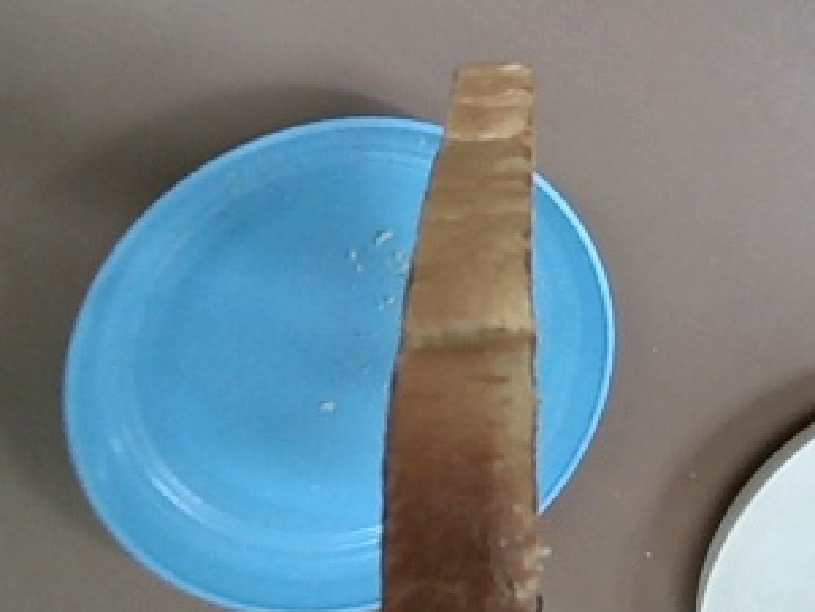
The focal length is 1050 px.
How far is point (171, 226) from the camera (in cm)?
34.5
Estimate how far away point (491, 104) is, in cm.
16.6
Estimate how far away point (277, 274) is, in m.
0.374
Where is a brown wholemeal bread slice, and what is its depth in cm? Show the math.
Pixel: (458, 437)
Endpoints: (393, 389), (534, 389)
Size in the image = 534 − 393 = 141 px
Actual size ≈ 1.6 cm
Depth = focal length × actual size ÷ size in the image = 1050 × 1.6 ÷ 141 = 11.9 cm
